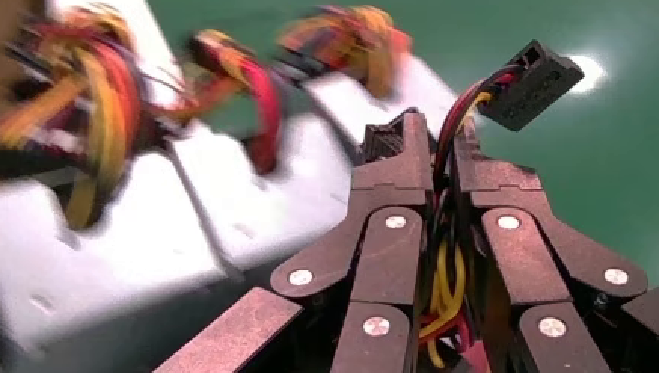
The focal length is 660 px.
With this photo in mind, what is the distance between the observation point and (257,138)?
1.038 ft

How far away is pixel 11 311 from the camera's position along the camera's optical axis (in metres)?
0.260

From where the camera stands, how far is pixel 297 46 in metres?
0.392

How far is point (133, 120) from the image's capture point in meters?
0.285

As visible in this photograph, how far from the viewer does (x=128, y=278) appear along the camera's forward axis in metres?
0.280

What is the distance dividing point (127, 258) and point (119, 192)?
1.17 inches

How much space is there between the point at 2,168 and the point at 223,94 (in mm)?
104

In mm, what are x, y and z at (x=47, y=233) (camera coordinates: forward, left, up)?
(278, 112, -18)

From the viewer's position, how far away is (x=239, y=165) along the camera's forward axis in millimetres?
313

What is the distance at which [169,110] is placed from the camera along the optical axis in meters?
0.327

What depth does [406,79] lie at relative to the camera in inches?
14.52

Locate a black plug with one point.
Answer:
[531,82]

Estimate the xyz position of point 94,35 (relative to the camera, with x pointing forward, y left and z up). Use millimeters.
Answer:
(311, 108, 70)

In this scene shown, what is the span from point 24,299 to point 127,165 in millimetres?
65
